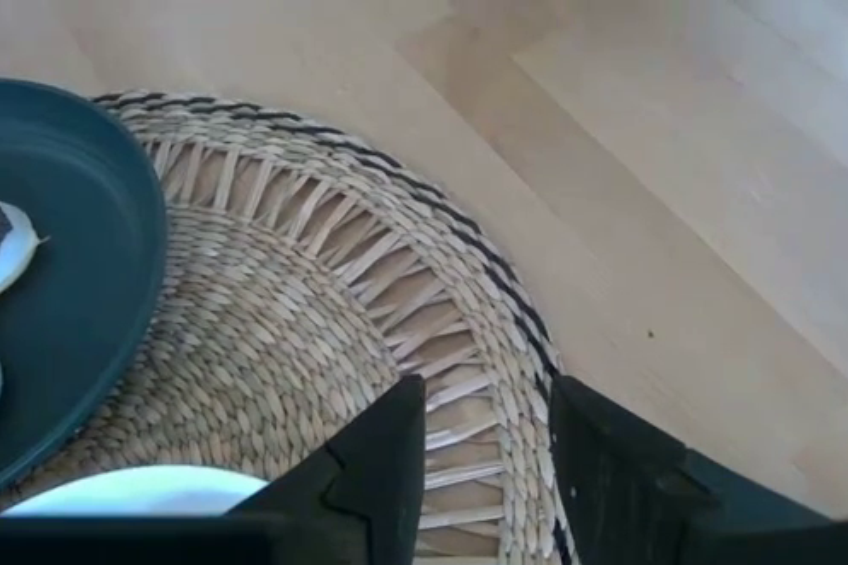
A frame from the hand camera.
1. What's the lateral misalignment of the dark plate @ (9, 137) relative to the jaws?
Roughly 20.9 centimetres left for the dark plate @ (9, 137).
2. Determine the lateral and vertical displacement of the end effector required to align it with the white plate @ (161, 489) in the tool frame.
The sideways and vertical offset from the gripper's axis to the white plate @ (161, 489) is 10.5 centimetres left and 6.4 centimetres down.
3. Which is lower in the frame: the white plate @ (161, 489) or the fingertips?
In the frame, the white plate @ (161, 489) appears lower than the fingertips.
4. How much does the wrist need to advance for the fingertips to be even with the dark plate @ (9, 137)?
16.2 centimetres along the approach axis.
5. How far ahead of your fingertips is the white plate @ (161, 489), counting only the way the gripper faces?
Roughly 5.3 centimetres.
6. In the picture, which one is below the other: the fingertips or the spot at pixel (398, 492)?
The spot at pixel (398, 492) appears below the fingertips in the picture.
